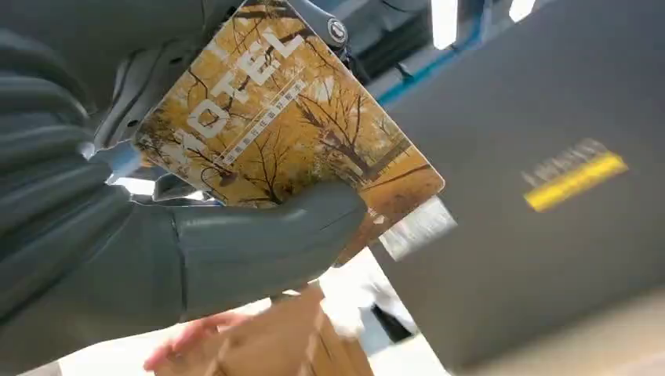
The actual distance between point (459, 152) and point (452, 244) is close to 8.0 cm.
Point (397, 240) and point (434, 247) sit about 3.2 cm from each other.
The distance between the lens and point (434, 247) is 29.7 cm.
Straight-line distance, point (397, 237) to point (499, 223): 8.6 cm.
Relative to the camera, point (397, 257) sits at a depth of 30.3 cm.
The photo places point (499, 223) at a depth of 28.5 cm.
